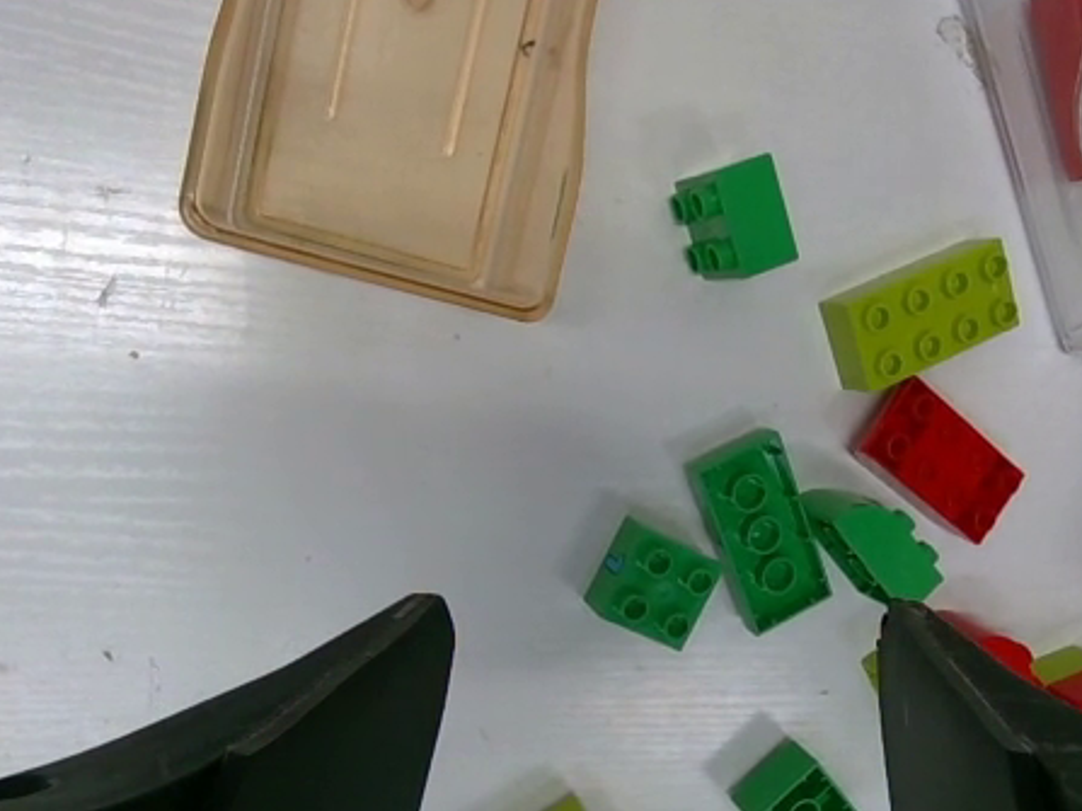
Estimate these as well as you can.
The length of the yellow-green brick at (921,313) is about 6.7 centimetres.
